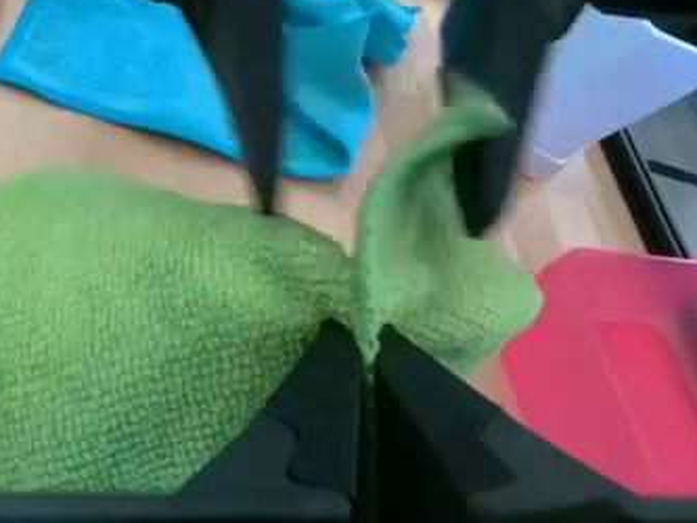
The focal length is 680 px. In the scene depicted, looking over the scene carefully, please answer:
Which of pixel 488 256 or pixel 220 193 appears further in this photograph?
pixel 220 193

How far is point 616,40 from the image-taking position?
42.5 centimetres

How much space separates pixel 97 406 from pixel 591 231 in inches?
19.22

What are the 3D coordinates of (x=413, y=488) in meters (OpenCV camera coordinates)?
(0.006, 0.023, 0.070)

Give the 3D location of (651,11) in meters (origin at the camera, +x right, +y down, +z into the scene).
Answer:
(0.078, -0.065, 0.182)

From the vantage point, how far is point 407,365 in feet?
0.292

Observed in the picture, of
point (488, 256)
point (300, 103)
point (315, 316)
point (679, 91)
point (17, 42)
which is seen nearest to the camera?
point (315, 316)

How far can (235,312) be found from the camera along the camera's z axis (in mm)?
107

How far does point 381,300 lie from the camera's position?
107 millimetres

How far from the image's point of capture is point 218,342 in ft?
0.350

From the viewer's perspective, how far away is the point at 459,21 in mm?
150

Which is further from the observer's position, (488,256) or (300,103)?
(300,103)

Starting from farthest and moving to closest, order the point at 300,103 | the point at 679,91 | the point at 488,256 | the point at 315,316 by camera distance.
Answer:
the point at 679,91 → the point at 300,103 → the point at 488,256 → the point at 315,316

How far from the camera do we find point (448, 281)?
0.406ft

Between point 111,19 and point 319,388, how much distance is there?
336mm

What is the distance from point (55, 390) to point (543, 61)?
98 millimetres

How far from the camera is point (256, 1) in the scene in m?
0.111

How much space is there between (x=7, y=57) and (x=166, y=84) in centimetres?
8.0

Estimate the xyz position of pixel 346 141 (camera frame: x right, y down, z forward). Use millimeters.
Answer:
(-2, -72, 407)

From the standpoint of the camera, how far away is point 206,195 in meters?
0.343

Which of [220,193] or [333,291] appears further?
[220,193]

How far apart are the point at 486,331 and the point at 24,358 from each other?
7.9cm

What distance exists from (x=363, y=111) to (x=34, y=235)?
330 mm
